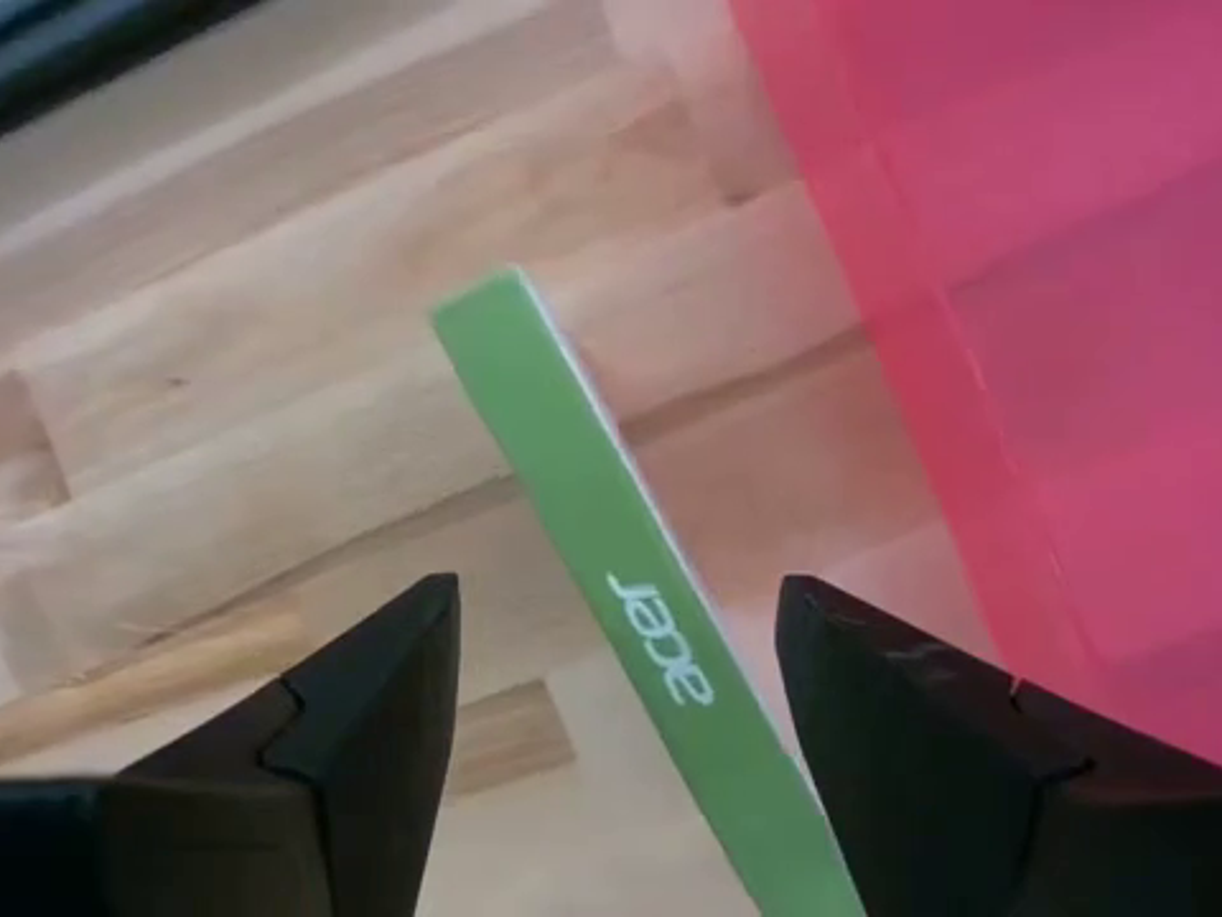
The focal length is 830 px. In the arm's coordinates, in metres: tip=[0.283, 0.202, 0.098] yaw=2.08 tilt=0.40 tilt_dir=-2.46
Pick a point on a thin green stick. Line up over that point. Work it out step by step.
Thin green stick: pixel (591, 533)
Going straight down, the gripper lands at: (621, 600)
Offset right in the picture ≈ -0.004 m
Offset up in the picture ≈ 0.010 m
Picture right, in the arm's axes = (cos(yaw), sin(yaw)) = (cos(2.08), sin(2.08)) = (-0.487, 0.873)
Picture up, in the arm's axes = (-sin(yaw), cos(yaw)) = (-0.873, -0.487)
Move = offset right × picture right + offset up × picture up = -0.004 × (-0.487, 0.873) + 0.010 × (-0.873, -0.487) = (-0.007, -0.008) m
Target = tip + move = (0.283, 0.202) + (-0.007, -0.008) = (0.276, 0.194) m
Distance to move = √((-0.007)² + (-0.008)²) = 0.011 m
Already lined up (within 0.02 m)? 0.011 < 0.02, so yes
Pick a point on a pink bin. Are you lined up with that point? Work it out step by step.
Pink bin: pixel (1073, 332)
Going straight down, the gripper lands at: (621, 600)
Offset right in the picture ≈ 0.107 m
Offset up in the picture ≈ 0.055 m
Picture right, in the arm's axes = (cos(yaw), sin(yaw)) = (cos(2.08), sin(2.08)) = (-0.487, 0.873)
Picture up, in the arm's axes = (-sin(yaw), cos(yaw)) = (-0.873, -0.487)
Move = offset right × picture right + offset up × picture up = 0.107 × (-0.487, 0.873) + 0.055 × (-0.873, -0.487) = (-0.100, 0.067) m
Target = tip + move = (0.283, 0.202) + (-0.100, 0.067) = (0.183, 0.269) m
Distance to move = √((-0.100)² + 0.067²) = 0.120 m
Lined up (within 0.02 m)? 0.120 ≥ 0.02, so no
